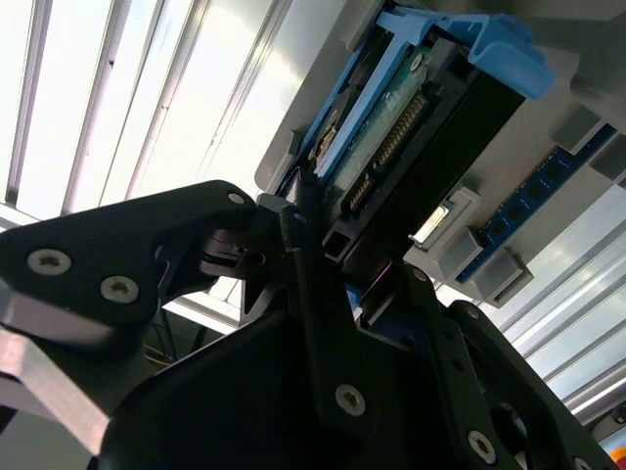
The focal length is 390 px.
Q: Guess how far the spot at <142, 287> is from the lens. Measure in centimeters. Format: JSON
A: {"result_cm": 7.0}
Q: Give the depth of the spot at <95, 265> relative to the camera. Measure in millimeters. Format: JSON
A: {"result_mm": 69}
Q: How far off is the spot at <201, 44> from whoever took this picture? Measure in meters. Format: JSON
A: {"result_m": 0.229}
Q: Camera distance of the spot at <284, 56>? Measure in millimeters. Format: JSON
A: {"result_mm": 231}
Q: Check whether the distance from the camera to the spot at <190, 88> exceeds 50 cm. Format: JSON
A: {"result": false}
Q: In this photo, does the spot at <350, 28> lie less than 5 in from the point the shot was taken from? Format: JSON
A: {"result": false}
